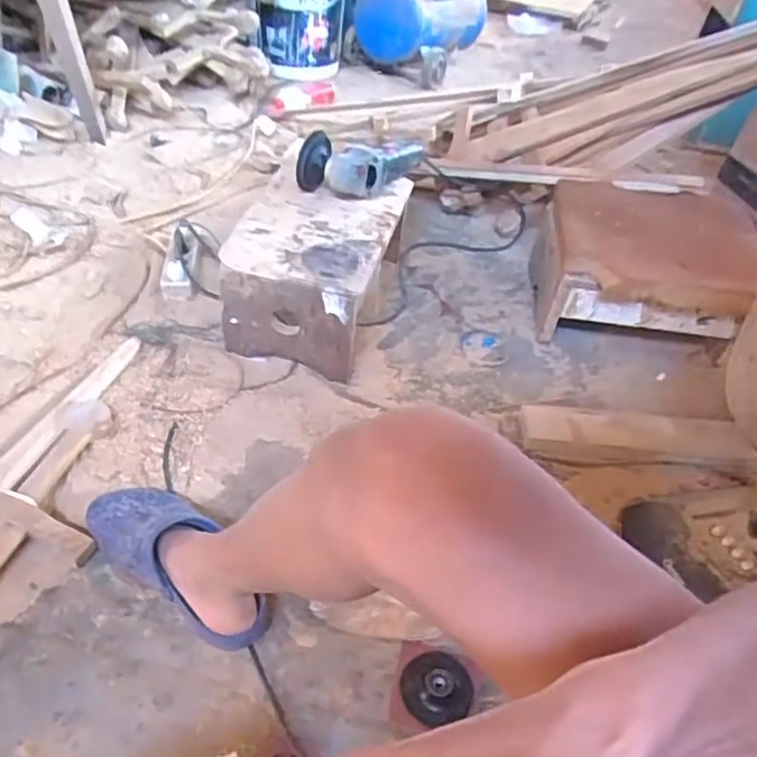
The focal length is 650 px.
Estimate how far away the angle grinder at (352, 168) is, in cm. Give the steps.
Opposite edges: (298, 151), (420, 165)
Physical size ~ 21.2 cm
Apparent size = sqrt((420 - 298)**2 + (165 - 151)**2) = 123 px
Distance from the camera = focal length * physical size / apparent size = 650 * 21.2 / 123 = 112.0 cm
